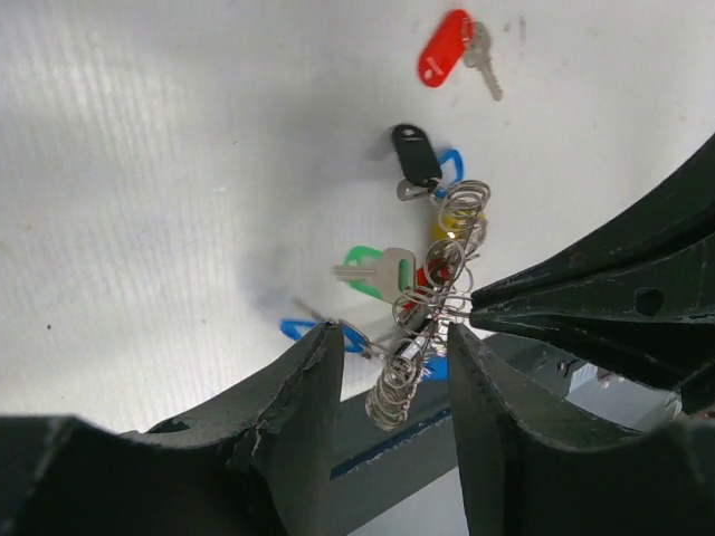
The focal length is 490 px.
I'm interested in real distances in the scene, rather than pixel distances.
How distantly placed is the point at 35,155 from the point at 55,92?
0.084 feet

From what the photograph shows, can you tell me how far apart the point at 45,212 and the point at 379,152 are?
169mm

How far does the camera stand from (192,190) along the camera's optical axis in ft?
0.768

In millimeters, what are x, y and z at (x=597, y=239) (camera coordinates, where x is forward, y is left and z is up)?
(151, -78, 9)

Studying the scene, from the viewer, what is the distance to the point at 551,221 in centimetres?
41.4

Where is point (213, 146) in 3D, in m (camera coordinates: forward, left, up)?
(0.235, 0.067, 0.057)

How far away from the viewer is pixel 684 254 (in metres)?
0.120

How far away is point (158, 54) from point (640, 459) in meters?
0.230

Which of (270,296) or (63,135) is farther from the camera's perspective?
(270,296)

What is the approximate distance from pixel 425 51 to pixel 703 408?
235 mm

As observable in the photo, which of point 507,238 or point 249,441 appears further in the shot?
point 507,238

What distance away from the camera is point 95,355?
0.229 m

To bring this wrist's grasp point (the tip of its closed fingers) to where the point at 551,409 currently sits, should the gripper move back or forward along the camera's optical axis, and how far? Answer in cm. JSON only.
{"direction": "back", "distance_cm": 7.0}

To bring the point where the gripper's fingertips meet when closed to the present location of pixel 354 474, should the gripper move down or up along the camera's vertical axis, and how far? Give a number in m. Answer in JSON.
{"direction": "down", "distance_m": 0.131}

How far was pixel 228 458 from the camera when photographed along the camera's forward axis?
5.5cm

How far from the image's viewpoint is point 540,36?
342mm

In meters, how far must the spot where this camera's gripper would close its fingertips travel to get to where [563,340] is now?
0.077

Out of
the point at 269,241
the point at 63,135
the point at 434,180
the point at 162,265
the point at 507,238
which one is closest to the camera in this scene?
the point at 63,135

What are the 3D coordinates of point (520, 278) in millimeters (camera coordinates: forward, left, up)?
(177, -61, -4)

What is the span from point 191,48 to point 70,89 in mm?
51

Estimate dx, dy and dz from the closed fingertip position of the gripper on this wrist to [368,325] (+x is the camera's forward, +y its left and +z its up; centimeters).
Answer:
(17.3, 0.4, -1.8)

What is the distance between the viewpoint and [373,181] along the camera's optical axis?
29.3 cm

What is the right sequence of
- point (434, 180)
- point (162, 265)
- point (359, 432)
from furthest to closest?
1. point (359, 432)
2. point (434, 180)
3. point (162, 265)

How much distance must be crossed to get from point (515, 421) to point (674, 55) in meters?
0.537

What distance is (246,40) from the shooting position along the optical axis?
0.229 meters

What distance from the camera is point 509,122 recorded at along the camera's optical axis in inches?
13.73

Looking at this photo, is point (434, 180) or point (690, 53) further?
point (690, 53)
